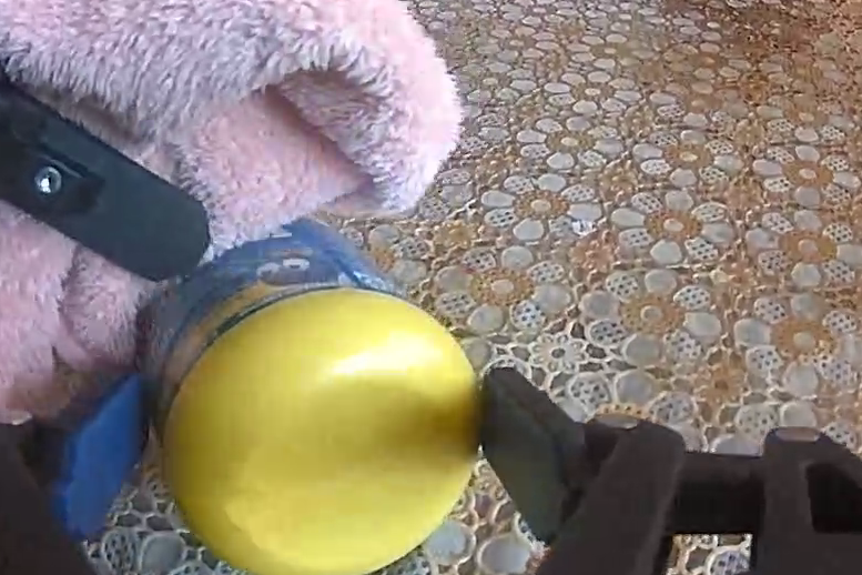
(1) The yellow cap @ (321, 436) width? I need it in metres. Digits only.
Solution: 0.051
